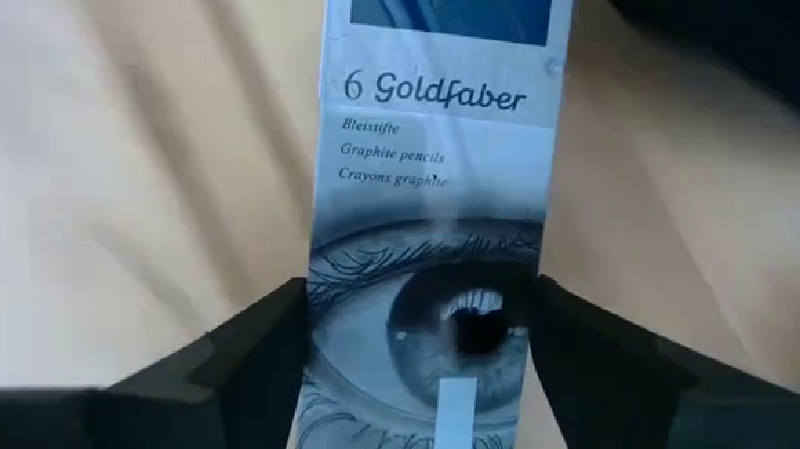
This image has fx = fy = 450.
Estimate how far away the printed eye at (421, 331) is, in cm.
10.0
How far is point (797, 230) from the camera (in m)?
0.132
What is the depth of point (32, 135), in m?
0.138
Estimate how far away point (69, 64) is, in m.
0.136
